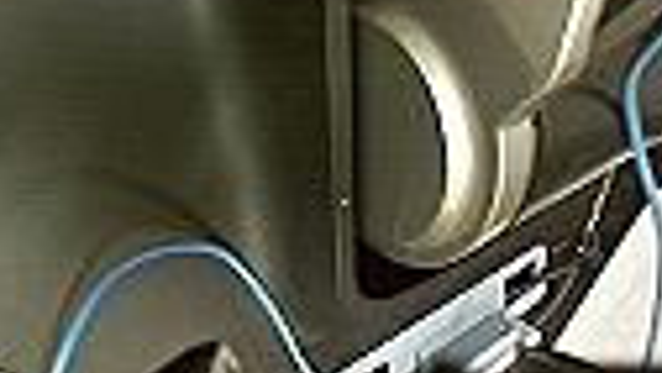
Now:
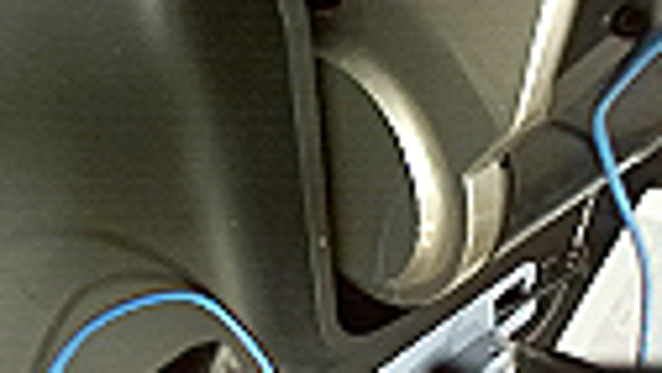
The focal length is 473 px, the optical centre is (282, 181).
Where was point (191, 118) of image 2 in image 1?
[223, 71]
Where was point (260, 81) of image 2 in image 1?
[294, 35]
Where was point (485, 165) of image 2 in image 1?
[518, 119]
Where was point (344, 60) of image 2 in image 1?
[380, 17]
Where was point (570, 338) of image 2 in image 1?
[569, 337]
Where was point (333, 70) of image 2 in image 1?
[369, 27]
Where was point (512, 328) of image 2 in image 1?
[518, 312]
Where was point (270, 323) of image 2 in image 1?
[288, 282]
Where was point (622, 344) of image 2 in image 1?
[626, 343]
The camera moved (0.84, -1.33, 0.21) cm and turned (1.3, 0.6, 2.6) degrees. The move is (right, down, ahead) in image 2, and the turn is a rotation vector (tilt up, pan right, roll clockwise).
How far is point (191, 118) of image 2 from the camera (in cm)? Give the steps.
In image 1: (223, 71)
Lens distortion: small
Corrected for the turn = (223, 71) rotated by (-1.3, -0.6, -2.6) degrees = (214, 85)
Disparity in y = 85 - 118 = -33 px
Pixels from centre = 85 - 181 = -96 px
Depth = (focal length * move down - pixels from centre * move ahead) / disparity = (473 * (-1.33) - (-96) * 0.21) / (-33) = (-629.09 - (-20.16)) / (-33) = -608.93 / (-33) = 18.5 cm
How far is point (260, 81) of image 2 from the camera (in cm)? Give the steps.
In image 1: (294, 35)
Lens distortion: small
Corrected for the turn = (294, 35) rotated by (-1.3, -0.6, -2.6) degrees = (283, 46)
Disparity in y = 46 - 81 = -35 px
Pixels from centre = 46 - 181 = -135 px
Depth = (focal length * move down - pixels from centre * move ahead) / disparity = (473 * (-1.33) - (-135) * 0.21) / (-35) = (-629.09 - (-28.35)) / (-35) = -600.74 / (-35) = 17.2 cm
